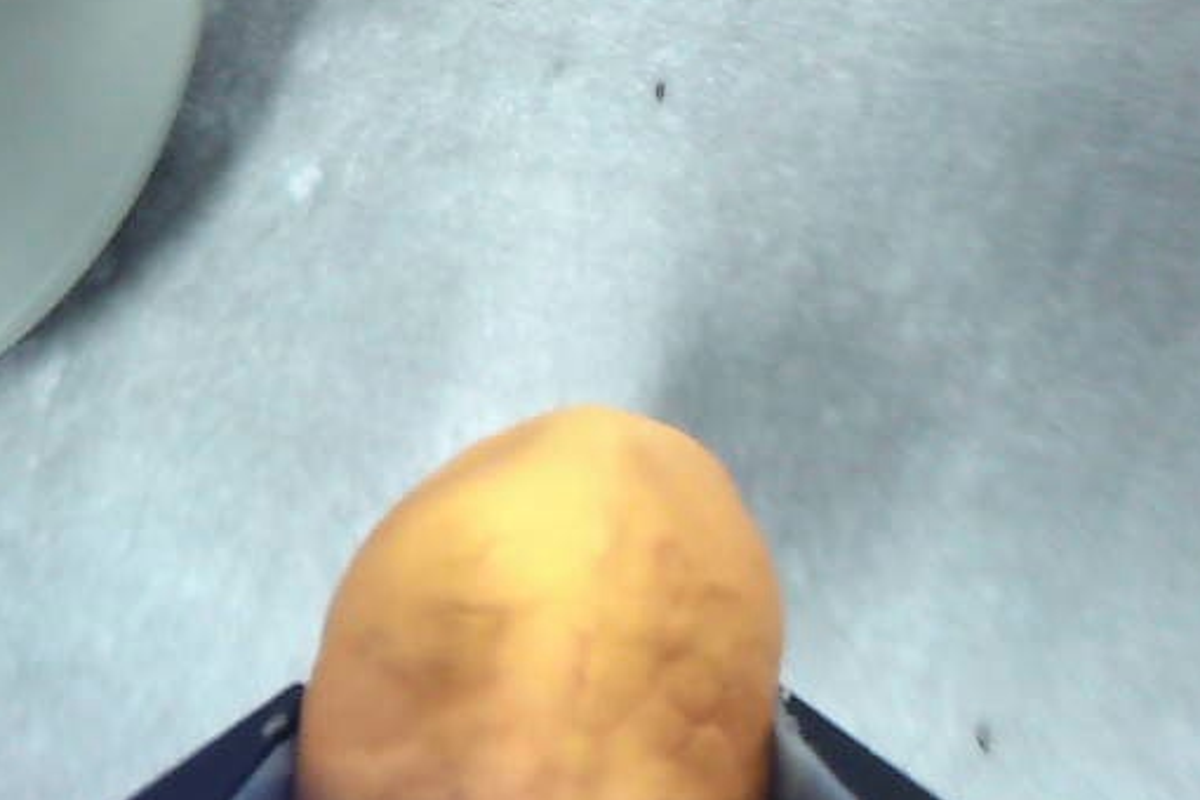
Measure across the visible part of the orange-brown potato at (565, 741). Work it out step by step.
Real span ~ 4.9 cm
Endpoints: (300, 741), (768, 741)
Span in the image = 768 - 300 = 468 px
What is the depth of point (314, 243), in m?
0.26
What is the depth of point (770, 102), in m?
0.24
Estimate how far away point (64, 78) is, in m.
0.19
